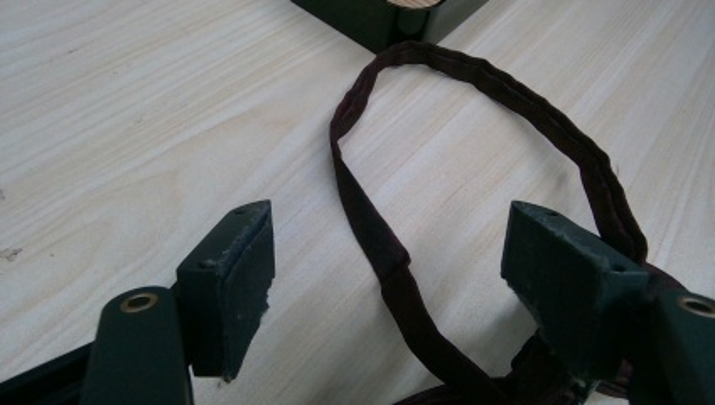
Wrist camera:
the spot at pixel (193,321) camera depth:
2.6 in
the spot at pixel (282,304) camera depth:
5.1 in
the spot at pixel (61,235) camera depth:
5.2 in
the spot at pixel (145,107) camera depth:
6.4 in
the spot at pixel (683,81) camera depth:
8.2 in
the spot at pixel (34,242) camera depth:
5.1 in
